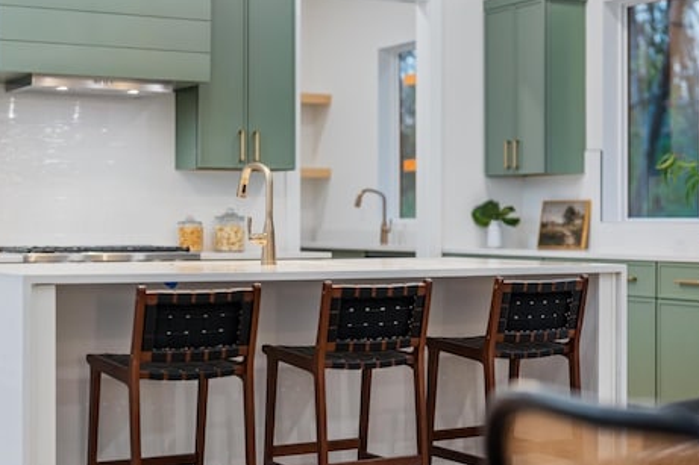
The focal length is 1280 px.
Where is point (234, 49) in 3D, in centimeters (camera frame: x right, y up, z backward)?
(-61, 98, -678)

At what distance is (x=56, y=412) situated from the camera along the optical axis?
4.16 m

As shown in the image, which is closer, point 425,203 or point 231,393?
point 231,393

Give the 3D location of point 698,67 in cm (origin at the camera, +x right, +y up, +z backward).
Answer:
(188, 89, -691)

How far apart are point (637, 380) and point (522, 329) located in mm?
2154

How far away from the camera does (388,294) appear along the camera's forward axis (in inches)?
161

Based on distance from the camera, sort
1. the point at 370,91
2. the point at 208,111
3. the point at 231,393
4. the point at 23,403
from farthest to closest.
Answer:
the point at 370,91 > the point at 208,111 > the point at 231,393 > the point at 23,403

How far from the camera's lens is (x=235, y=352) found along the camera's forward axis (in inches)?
152

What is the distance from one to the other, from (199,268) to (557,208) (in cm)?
390

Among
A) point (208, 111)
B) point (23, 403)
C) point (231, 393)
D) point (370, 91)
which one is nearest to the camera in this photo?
point (23, 403)

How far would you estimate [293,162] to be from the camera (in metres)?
6.93

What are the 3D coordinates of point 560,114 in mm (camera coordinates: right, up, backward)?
(1229, 690, -7457)

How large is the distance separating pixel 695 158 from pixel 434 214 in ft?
5.31

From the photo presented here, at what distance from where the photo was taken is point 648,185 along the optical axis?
7.28 metres

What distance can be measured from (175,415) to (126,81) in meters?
2.49

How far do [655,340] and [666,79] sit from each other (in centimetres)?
168

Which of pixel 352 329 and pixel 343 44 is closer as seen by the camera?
pixel 352 329

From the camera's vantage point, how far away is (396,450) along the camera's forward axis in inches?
191

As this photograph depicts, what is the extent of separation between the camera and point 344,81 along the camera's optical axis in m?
9.07

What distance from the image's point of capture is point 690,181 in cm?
677

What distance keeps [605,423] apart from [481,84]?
6905mm

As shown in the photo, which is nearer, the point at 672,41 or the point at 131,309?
the point at 131,309

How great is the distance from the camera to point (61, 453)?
4.18m
